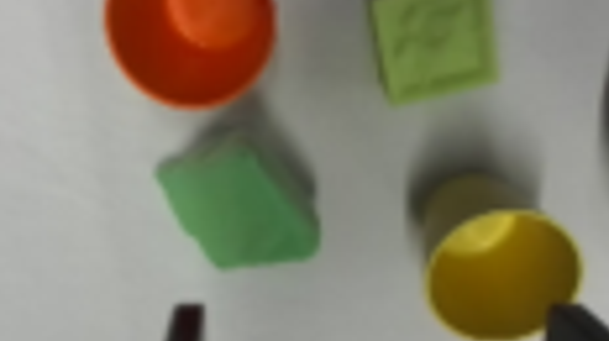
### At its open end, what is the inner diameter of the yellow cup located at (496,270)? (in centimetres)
around 7.7 cm

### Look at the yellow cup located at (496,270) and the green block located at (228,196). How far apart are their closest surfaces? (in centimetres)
around 5.6 cm

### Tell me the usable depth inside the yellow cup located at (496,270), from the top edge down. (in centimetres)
around 7.4 cm

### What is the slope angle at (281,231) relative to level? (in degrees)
around 19 deg

